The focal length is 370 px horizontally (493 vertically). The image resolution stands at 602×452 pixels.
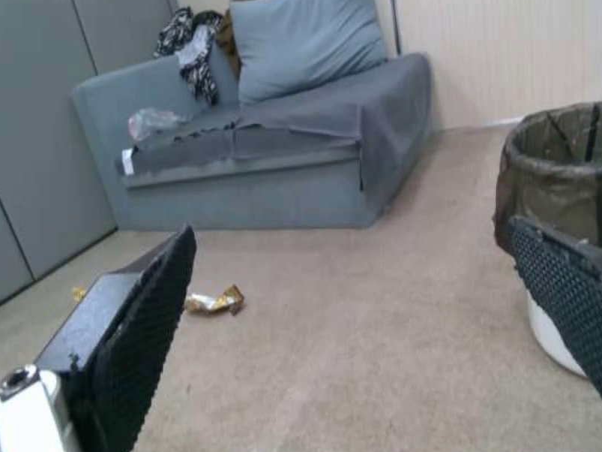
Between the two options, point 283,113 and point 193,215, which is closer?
point 283,113

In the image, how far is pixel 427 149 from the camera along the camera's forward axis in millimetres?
1565

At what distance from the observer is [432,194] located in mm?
1175

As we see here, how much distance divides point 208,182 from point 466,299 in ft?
3.304

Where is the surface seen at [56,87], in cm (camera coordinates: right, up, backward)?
(-110.8, 47.2, -170.7)

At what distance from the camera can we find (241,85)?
65.43 inches

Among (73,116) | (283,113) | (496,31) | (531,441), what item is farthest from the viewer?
(73,116)

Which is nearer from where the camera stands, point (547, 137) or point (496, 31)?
point (547, 137)

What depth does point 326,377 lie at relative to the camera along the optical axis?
26.34 inches

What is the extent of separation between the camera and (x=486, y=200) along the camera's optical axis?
1.027 m

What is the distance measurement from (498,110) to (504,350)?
1.200m

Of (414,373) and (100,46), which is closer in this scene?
(414,373)

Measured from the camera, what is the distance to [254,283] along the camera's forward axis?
1.037 metres

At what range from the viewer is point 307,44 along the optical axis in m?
1.550

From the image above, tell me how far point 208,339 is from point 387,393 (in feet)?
1.490

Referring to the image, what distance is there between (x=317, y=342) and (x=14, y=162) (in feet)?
5.016

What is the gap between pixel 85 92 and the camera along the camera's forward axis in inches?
66.36

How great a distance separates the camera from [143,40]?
2040mm

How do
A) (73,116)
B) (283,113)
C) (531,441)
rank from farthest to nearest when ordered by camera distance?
(73,116) → (283,113) → (531,441)

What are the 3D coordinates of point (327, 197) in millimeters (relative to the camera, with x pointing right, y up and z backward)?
(86, 68, -1167)

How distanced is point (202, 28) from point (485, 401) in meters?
2.000

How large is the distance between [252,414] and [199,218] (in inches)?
39.01

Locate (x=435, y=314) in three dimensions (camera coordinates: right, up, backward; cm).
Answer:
(26.6, -13.1, -71.6)
